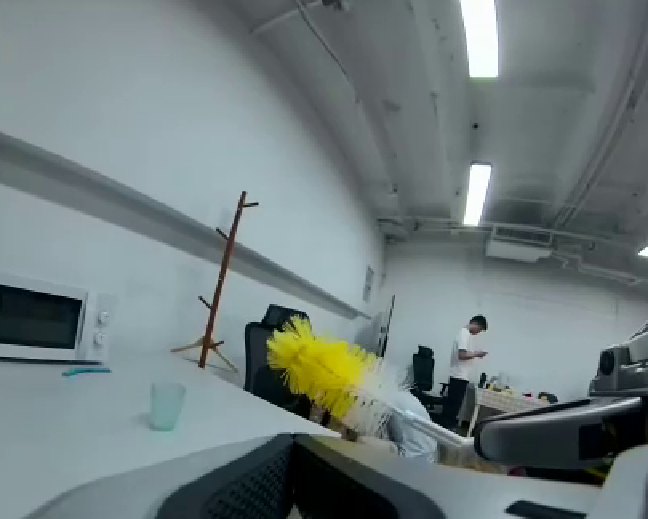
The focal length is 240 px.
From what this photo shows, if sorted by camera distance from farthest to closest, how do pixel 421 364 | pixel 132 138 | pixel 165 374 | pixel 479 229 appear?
pixel 479 229 → pixel 421 364 → pixel 132 138 → pixel 165 374

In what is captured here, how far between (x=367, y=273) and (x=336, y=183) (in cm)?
160.5

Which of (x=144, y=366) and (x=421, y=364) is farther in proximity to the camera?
(x=421, y=364)

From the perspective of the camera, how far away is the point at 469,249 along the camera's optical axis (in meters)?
4.136

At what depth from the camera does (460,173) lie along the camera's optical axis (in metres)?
3.016

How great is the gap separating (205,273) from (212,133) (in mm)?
840

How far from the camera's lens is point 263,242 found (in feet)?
5.564

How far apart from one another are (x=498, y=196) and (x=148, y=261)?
400.2 centimetres

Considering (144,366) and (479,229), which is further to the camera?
(479,229)

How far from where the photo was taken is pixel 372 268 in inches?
158.76

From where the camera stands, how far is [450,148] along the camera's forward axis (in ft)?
8.855

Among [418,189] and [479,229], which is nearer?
[418,189]

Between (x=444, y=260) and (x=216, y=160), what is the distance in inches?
159.27

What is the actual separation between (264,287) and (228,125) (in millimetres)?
1187

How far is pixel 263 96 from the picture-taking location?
5.473ft

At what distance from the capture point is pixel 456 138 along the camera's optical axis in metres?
2.548

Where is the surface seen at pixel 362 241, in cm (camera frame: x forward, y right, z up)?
(354.9, 55.0, 26.9)

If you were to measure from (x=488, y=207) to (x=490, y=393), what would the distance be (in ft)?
8.476

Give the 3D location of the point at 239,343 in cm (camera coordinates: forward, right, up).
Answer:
(163.8, -62.7, -61.2)

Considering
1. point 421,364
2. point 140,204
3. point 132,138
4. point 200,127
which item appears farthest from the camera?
point 421,364

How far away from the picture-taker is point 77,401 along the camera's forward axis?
1.018 feet

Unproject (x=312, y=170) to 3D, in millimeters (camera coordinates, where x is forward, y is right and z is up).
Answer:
(2294, -93, 837)

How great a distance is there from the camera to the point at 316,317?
264.6 centimetres
